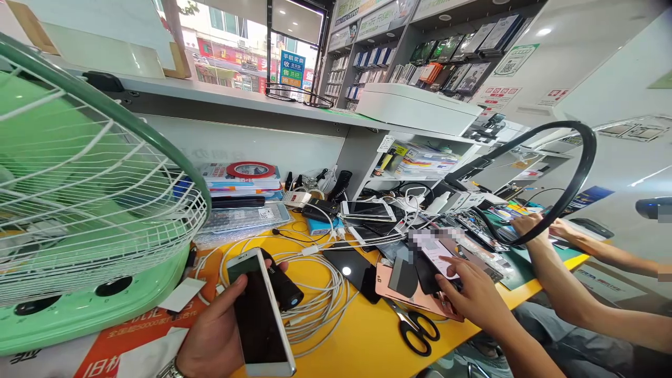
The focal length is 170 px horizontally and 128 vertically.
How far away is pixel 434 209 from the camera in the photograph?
62.2cm

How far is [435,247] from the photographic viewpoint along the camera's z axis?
0.41 metres

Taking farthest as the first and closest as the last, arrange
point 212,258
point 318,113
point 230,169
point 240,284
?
1. point 230,169
2. point 212,258
3. point 318,113
4. point 240,284

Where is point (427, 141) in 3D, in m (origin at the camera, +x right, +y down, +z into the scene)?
(0.309, -0.207, 0.550)

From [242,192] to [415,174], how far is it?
49.2cm

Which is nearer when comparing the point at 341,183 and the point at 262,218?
the point at 262,218

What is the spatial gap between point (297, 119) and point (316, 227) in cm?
37.3

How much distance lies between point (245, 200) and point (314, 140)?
1.001ft

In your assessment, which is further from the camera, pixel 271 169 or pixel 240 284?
pixel 271 169

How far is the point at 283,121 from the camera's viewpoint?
43.4 centimetres

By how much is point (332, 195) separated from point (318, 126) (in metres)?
0.27

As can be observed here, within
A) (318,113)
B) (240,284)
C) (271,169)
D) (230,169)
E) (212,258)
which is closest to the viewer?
(240,284)

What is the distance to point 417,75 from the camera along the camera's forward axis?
5.469ft

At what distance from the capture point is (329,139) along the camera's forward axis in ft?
1.73

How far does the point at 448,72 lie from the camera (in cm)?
138.2

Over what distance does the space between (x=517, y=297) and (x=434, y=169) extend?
467 mm

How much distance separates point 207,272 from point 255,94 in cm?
45.2

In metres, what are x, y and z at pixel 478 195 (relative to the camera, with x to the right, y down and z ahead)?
(0.555, 0.035, 0.643)

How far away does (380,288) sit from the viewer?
30.4cm

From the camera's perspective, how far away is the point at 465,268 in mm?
317

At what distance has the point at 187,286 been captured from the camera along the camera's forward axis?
27.3 cm

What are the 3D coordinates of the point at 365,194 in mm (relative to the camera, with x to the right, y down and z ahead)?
(127, 28, 658)

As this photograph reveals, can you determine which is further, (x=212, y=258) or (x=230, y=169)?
(x=230, y=169)
